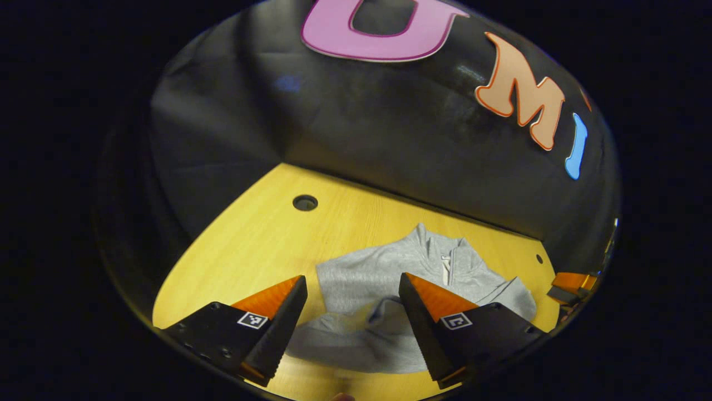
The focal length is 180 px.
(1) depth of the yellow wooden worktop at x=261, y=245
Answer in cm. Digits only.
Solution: 25.1
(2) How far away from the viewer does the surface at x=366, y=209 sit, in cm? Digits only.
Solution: 38.4
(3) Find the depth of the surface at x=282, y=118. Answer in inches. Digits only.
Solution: 11.9
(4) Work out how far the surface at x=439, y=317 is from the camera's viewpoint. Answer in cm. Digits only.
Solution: 7.0
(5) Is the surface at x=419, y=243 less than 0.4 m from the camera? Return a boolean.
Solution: true
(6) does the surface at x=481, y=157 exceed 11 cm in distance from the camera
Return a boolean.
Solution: true
